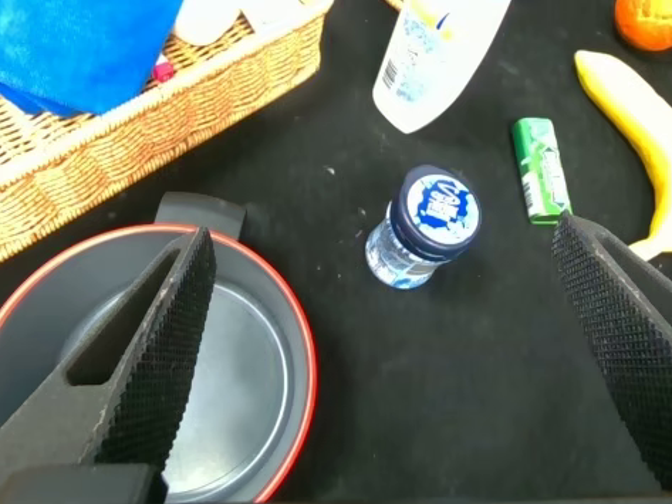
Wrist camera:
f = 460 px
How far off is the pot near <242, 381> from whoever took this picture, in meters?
0.269
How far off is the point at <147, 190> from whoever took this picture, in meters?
0.299
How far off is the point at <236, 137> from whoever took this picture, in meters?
0.320
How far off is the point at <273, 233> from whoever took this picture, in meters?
0.301
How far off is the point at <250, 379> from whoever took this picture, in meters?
0.270
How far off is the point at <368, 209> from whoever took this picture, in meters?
0.319
